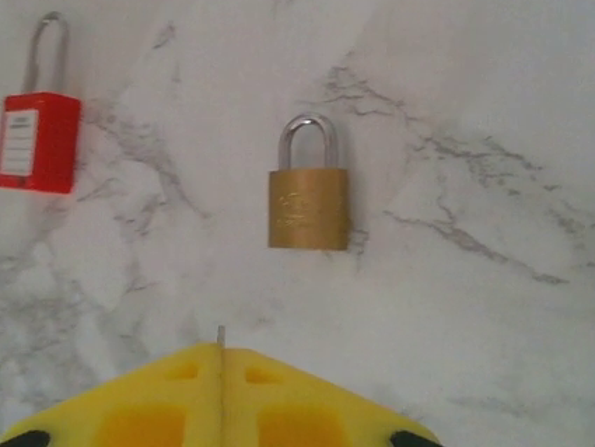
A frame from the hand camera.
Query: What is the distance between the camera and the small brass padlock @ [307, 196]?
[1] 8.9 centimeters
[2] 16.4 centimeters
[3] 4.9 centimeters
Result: 2
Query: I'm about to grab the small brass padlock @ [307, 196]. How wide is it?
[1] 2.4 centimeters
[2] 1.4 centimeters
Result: 1
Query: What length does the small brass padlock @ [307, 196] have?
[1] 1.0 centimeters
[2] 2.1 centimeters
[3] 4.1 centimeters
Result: 3
